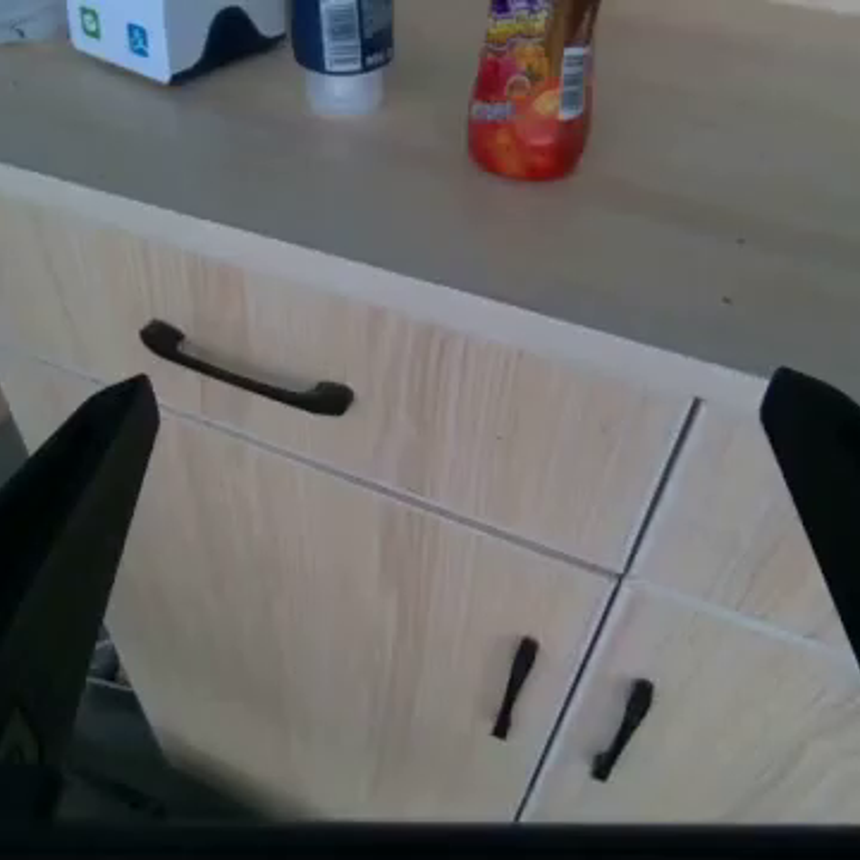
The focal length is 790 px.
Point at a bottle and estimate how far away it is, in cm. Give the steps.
Position in the image: (526, 89)
Endpoints: (475, 86), (594, 93)
Apparent span = sqrt((594 - 475)^2 + (93 - 86)^2) = 119 px
True span ≈ 6.0 cm
Depth = focal length * true span / apparent span = 790 * 6.0 / 119 = 39.8 cm
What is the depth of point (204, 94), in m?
0.485
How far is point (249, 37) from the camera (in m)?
0.519
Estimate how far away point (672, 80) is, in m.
0.521
